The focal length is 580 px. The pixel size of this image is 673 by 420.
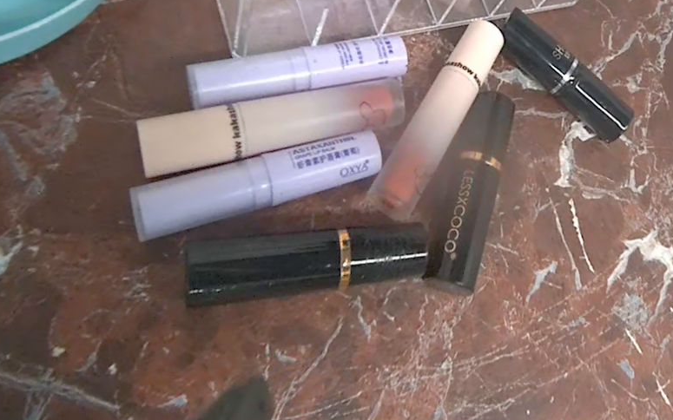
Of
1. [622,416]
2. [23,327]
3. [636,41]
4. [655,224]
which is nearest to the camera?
[23,327]

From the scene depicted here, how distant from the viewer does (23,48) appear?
0.216 m

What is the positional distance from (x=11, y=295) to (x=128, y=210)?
0.035 m

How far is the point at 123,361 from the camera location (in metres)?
0.216

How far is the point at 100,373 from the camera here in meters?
0.214

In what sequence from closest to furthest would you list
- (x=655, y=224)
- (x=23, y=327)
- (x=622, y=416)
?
(x=23, y=327)
(x=622, y=416)
(x=655, y=224)

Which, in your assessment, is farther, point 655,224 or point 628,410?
point 655,224

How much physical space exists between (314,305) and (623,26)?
21.3 cm

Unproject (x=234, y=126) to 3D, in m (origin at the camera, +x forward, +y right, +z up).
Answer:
(0.218, -0.033, 0.028)

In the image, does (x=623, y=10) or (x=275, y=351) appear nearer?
(x=275, y=351)

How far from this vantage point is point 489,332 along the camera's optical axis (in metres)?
0.239

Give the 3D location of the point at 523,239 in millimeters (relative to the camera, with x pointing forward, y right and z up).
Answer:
(250, 81, -13)

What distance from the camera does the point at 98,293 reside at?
218 mm

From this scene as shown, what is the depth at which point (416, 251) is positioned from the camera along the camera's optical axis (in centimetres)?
22.0

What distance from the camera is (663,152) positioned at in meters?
0.277

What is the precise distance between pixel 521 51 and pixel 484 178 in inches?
2.62

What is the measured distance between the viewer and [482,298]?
242 mm

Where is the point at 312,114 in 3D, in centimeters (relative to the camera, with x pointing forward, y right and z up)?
(22.6, -0.8, 3.3)

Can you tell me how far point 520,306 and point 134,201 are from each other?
14.6 centimetres

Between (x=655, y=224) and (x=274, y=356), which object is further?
(x=655, y=224)

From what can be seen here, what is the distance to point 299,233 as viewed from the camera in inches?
8.55

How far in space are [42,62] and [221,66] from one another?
56 mm

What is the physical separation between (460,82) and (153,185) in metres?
0.117
